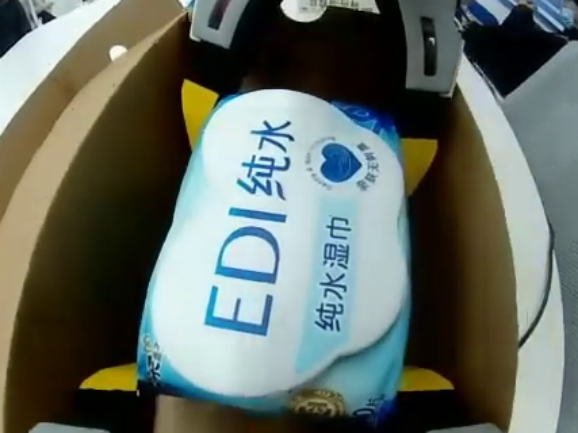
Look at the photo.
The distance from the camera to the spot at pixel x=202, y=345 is 0.067 metres.
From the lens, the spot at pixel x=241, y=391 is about 0.063 metres away.
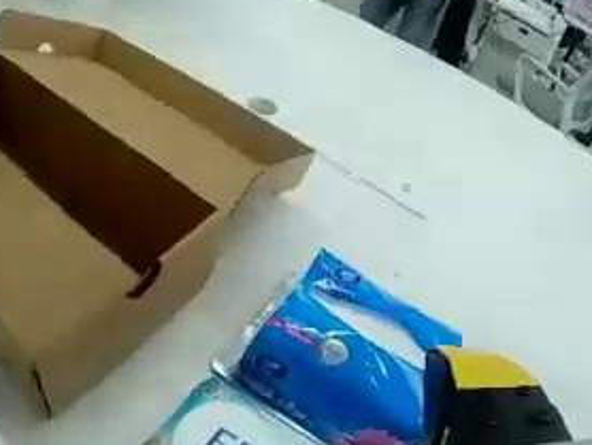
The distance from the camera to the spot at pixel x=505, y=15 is 2.497 metres.
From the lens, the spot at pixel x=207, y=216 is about 0.287 metres away.
